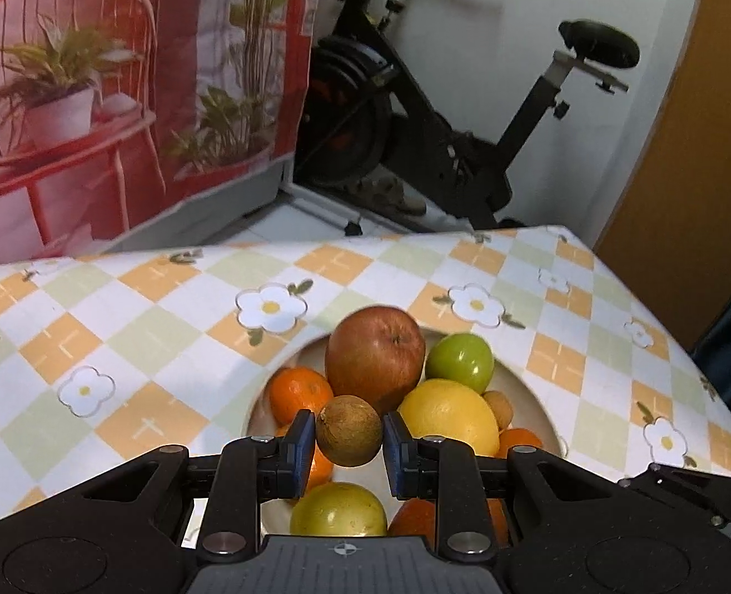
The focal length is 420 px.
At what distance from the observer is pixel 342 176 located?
129.8 centimetres

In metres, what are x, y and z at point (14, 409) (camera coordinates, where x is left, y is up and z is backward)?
(0.239, -0.073, -0.200)

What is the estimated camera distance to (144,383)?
9.64 inches

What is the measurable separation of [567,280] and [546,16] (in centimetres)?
103.0

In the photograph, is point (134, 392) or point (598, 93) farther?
point (598, 93)

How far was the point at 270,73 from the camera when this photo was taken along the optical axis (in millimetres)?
938

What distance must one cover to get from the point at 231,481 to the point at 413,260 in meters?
0.341

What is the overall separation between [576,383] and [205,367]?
29.1 centimetres

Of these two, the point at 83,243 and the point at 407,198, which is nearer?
the point at 83,243

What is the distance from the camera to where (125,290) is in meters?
0.304

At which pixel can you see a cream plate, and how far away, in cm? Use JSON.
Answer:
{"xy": [535, 400], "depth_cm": 25.9}

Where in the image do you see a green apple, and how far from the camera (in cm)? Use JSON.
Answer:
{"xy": [460, 362], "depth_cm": 25.1}

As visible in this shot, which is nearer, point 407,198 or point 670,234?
point 670,234

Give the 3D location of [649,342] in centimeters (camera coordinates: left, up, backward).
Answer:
(-30.9, -4.4, -37.4)

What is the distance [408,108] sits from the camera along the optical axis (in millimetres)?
1082

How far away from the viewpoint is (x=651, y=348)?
14.46 inches

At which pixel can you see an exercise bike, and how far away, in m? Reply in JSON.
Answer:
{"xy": [443, 130], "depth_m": 0.930}

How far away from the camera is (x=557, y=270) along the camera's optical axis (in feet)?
1.448

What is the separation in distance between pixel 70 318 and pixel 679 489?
434 millimetres

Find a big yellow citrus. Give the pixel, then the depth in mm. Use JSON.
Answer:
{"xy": [447, 417], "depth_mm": 200}

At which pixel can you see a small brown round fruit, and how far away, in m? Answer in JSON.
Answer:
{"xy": [348, 430], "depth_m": 0.137}

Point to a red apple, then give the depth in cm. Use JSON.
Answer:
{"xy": [375, 358], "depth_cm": 22.8}

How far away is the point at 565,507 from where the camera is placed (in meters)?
0.065
